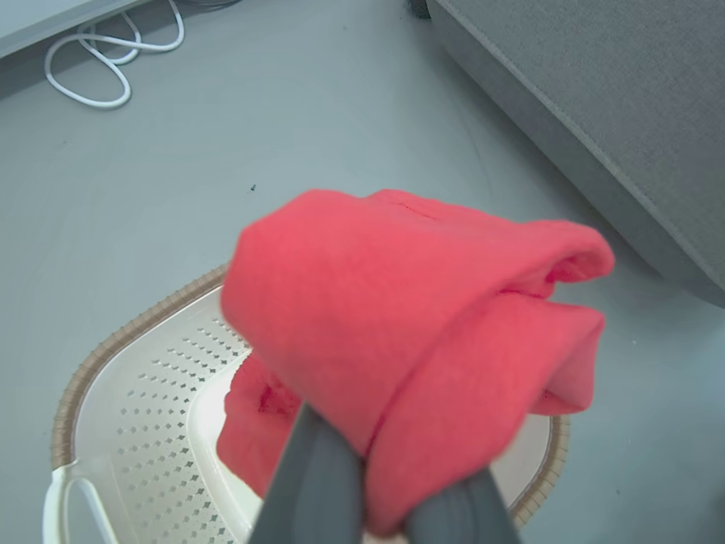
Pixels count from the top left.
From the lens, the cream-white perforated plastic basket at pixel <133, 333> is about 24.6 cm away.
From the lens, pixel <306, 101> is about 50.5 cm away.
Pixel <541, 473> lies at roughly 22.0 cm from the camera.
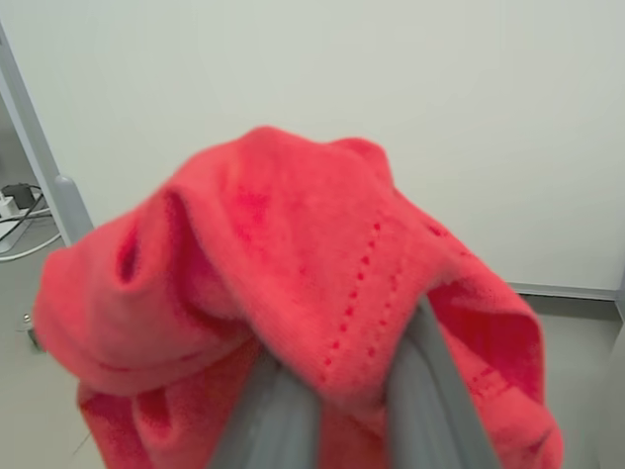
From the lens, pixel <73, 1> is about 69.9 cm away.
From the lens, pixel <485, 108> is about 60.5 cm away.
Pixel <14, 274> lies at roughly 110.0 cm from the camera.
